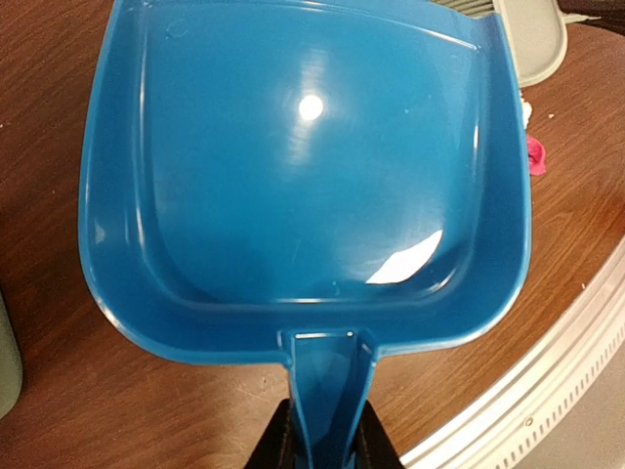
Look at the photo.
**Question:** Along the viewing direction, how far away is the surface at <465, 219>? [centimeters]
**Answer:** It's about 9.6 centimeters away.

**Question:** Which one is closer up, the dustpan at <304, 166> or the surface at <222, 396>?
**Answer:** The closer one is the dustpan at <304, 166>.

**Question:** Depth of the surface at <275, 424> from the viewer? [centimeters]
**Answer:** The depth is 6.9 centimeters.

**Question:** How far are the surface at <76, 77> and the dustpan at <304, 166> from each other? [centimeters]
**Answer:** About 23.3 centimeters.

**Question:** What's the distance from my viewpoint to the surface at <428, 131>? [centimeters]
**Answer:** About 9.1 centimeters from the camera.

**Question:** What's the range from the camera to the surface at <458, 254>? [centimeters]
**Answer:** 9.6 centimeters, roughly.

